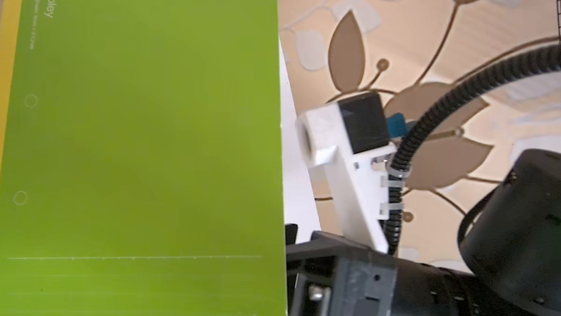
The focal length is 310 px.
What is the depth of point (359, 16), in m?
0.467
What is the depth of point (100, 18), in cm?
16.2
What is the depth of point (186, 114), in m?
0.146
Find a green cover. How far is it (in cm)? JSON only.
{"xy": [138, 258], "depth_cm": 13.6}
